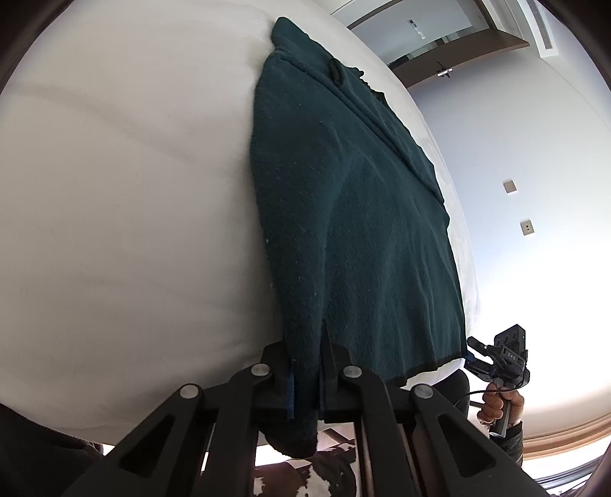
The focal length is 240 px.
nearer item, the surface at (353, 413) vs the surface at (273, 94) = The surface at (353, 413)
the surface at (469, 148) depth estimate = 134 centimetres
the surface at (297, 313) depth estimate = 11 centimetres
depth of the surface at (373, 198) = 20 centimetres
